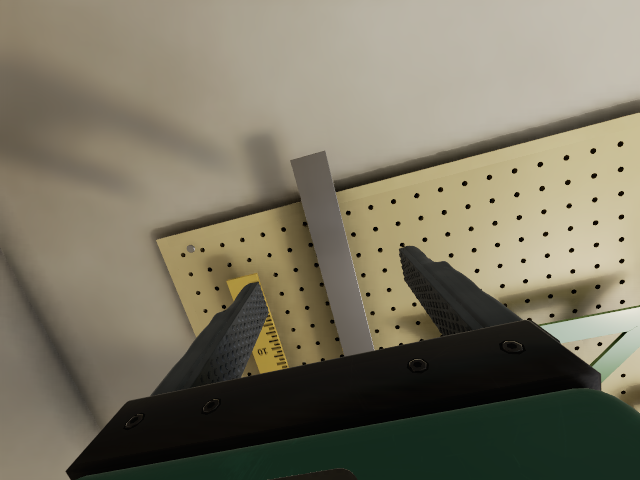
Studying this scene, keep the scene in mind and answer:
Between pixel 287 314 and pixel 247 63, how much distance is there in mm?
283

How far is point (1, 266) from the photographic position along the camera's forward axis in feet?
1.148

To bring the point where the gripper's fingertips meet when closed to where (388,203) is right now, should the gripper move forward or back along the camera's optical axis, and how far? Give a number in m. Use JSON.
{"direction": "forward", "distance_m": 0.112}

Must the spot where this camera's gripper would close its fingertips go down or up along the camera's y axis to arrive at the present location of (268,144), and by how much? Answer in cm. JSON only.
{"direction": "up", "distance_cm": 13.4}

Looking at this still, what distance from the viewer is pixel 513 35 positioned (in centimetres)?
26.7

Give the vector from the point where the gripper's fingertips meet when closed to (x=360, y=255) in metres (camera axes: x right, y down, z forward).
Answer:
(0.039, -0.010, 0.132)

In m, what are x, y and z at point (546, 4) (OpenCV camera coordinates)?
(0.216, -0.224, 0.260)

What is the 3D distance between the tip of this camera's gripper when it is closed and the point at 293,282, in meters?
0.147

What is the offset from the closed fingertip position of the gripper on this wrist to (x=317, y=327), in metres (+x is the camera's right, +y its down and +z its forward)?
(-0.011, 0.080, 0.153)

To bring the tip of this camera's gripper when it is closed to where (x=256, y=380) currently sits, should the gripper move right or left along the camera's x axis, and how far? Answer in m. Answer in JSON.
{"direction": "left", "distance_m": 0.024}

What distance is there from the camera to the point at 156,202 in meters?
0.327

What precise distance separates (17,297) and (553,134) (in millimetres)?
673

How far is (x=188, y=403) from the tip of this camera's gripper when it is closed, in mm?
122

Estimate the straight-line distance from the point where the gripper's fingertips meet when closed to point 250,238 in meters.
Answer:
0.159

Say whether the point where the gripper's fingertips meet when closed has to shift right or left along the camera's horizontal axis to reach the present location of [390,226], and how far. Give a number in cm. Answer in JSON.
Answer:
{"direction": "right", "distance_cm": 7.0}

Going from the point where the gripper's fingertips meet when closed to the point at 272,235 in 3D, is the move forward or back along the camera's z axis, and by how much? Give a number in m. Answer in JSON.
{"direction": "forward", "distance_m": 0.127}

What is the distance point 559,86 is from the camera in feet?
0.905

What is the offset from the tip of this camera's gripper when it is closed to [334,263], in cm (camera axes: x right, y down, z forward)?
(0.7, -0.4, 9.2)

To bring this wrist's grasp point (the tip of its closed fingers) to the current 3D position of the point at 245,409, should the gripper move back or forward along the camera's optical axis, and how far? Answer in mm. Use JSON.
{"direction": "back", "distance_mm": 121}

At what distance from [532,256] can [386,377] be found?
1.068ft
